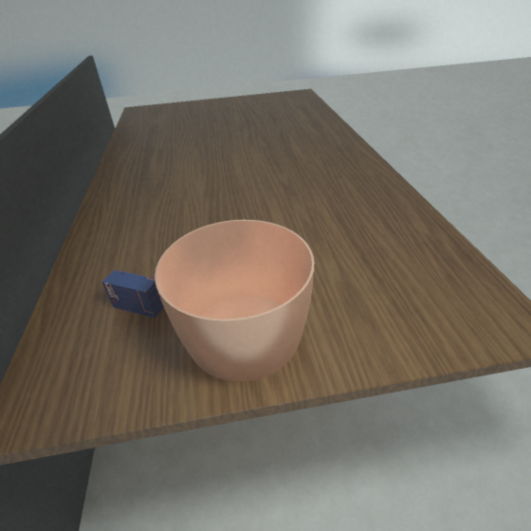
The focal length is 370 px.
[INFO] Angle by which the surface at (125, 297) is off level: 90°
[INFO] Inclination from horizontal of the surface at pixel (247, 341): 86°
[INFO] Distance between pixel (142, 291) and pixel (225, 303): 164 mm
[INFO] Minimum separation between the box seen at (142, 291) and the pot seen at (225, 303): 68 mm
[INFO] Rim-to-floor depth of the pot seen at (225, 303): 171 mm
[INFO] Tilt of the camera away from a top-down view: 51°
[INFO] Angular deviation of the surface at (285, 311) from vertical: 1°
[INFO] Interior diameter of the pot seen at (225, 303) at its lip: 244 mm
